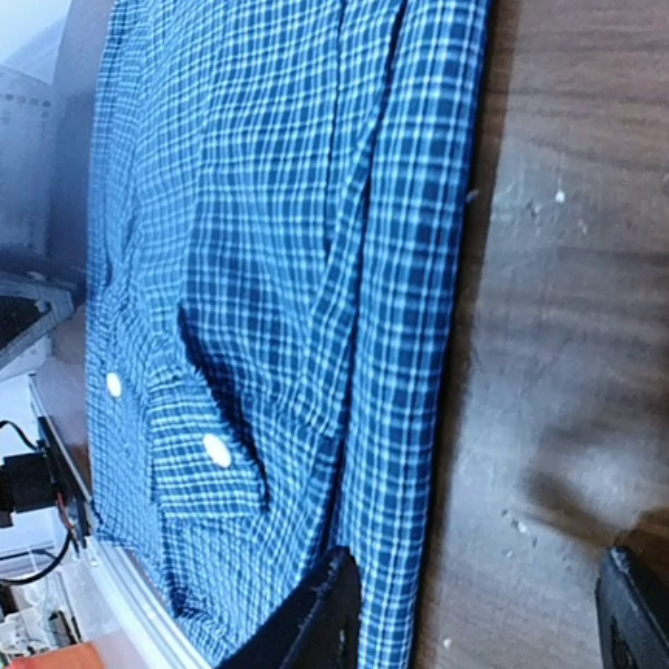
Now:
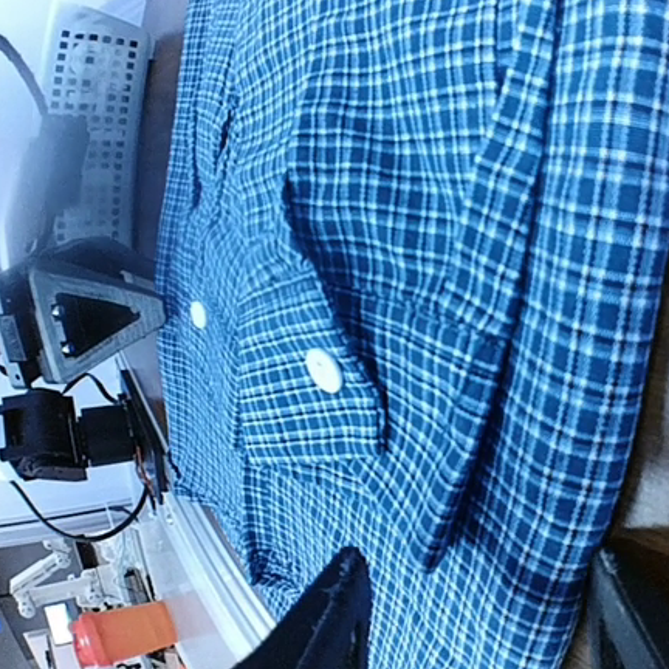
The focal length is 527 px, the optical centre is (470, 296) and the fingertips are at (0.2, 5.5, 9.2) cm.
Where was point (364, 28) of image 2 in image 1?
[235, 182]
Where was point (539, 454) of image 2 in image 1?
[364, 521]
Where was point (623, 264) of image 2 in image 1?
[403, 401]
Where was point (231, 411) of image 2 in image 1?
[146, 471]
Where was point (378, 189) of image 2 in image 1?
[248, 319]
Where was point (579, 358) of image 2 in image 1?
[381, 460]
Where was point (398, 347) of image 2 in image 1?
[269, 437]
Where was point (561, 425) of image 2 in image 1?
[374, 502]
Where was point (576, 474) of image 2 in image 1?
[388, 536]
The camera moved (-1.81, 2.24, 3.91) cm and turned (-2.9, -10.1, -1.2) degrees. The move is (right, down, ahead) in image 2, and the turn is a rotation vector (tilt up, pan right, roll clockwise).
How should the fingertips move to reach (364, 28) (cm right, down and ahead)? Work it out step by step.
Match in image 1: (235, 182)
Lens distortion: too large to triangulate
Depth by eye ≈ 11.5 cm
Right of the camera ≈ -2.6 cm
Down from the camera ≈ -6.5 cm
Offset = (right, down, depth) - fingertips = (-2.6, -6.5, 11.5) - (0.2, 5.5, 9.2) = (-2.8, -12.0, 2.3) cm
Is that point where the fingertips would close? no
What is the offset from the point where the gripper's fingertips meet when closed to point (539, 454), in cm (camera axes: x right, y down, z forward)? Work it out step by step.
Match in image 1: (364, 521)
Lens distortion: too large to triangulate
Depth by eye ≈ 9.1 cm
Right of the camera = (x - centre x) · depth / focal length = (539 - 470) · 9.1 / 527 = 1.2 cm
Down from the camera = (y - centre y) · depth / focal length = (454 - 296) · 9.1 / 527 = 2.7 cm
Offset = (right, down, depth) - fingertips = (1.2, 2.7, 9.1) - (0.2, 5.5, 9.2) = (1.0, -2.8, -0.1) cm
Is that point where the fingertips would close? no
